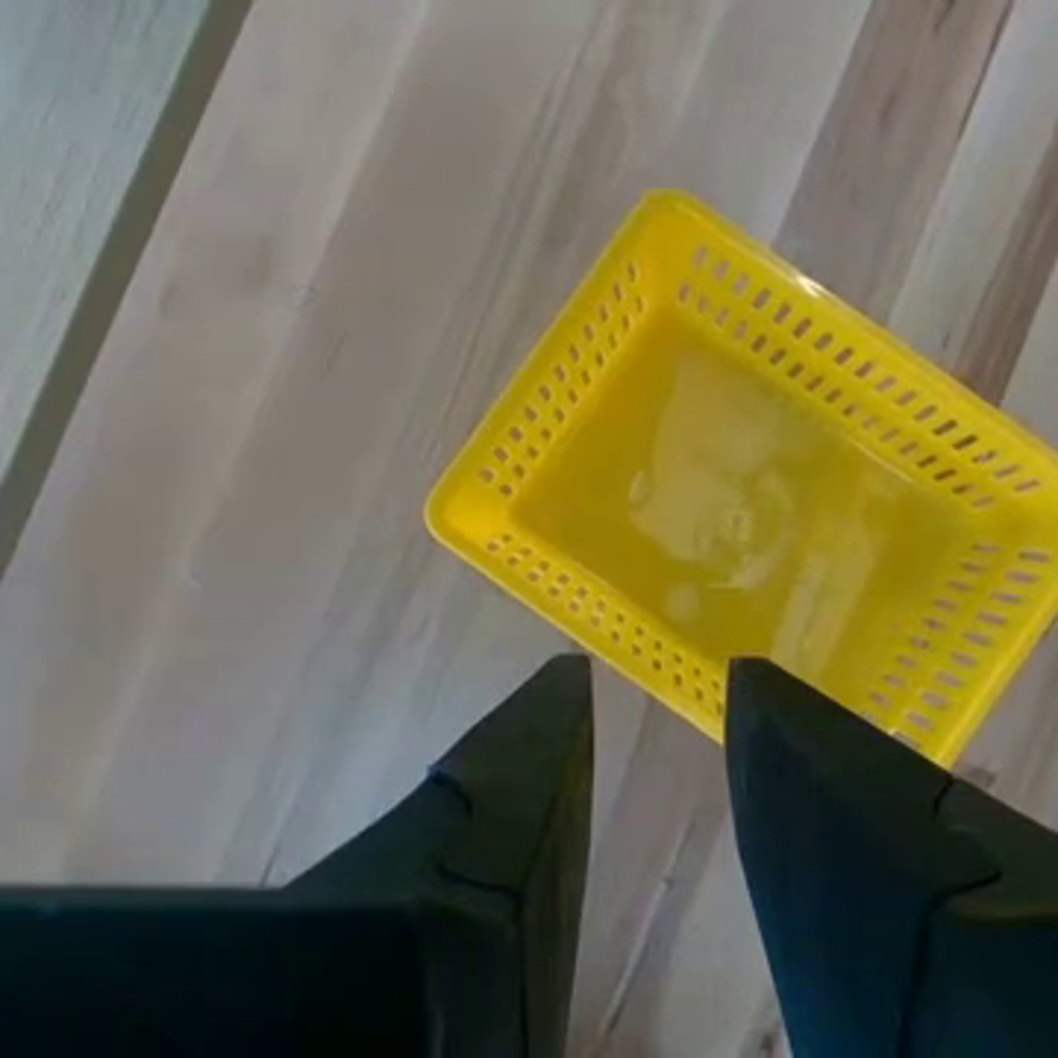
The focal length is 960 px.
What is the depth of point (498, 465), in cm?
27.2
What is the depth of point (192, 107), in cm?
17.1
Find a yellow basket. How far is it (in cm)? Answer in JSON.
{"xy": [736, 486], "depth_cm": 30.8}
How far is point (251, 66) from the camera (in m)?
0.312
